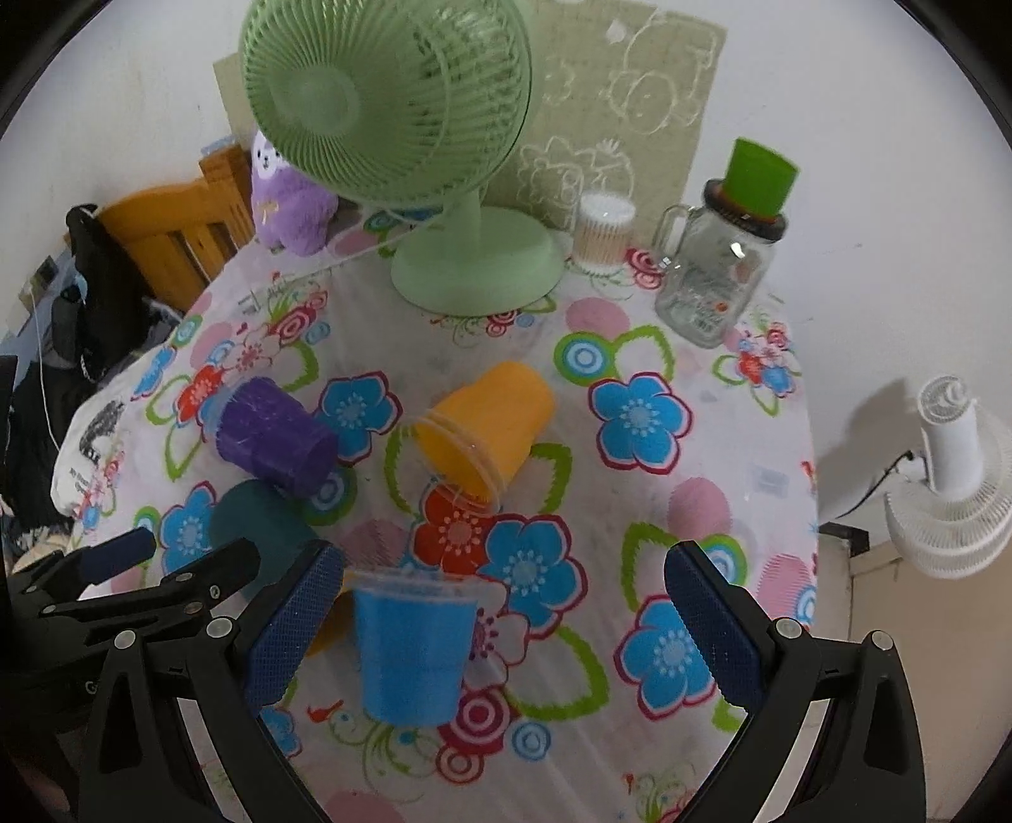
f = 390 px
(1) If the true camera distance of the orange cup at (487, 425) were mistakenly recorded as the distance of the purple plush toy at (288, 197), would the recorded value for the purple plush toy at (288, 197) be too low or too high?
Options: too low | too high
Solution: too low
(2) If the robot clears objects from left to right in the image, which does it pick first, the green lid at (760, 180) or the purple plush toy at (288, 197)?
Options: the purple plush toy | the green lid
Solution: the purple plush toy
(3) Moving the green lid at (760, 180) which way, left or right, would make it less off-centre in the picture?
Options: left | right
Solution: left
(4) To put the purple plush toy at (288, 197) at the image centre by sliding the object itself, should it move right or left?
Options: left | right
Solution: right
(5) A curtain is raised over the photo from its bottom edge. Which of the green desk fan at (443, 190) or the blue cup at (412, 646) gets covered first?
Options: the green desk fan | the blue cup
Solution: the blue cup
